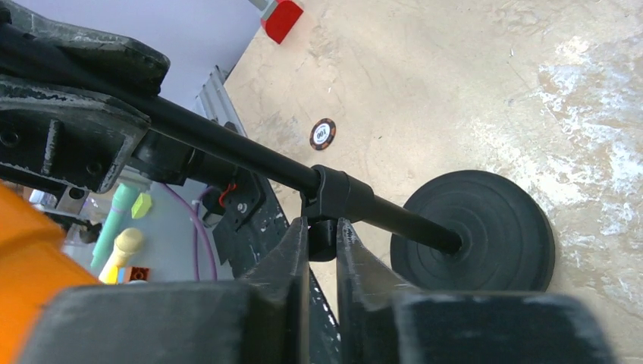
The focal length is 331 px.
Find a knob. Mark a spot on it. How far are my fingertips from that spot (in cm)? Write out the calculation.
Where the fingertips would meet: at (323, 244), depth ≈ 14.8 cm
Knob: at (323, 244), depth ≈ 13.8 cm
Forward = object depth - fingertip depth = 13.8 - 14.8 = -1.0 cm
Right of the fingertips ≈ 0.0 cm
Down from the fingertips ≈ -0.2 cm
Straight-line distance = √(forward² + right² + down²) = √((-1.0)² + 0.0² + (-0.2)²) = 1.0 cm
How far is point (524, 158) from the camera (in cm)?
23.4
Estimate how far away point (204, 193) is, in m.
0.541
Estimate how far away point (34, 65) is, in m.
0.094
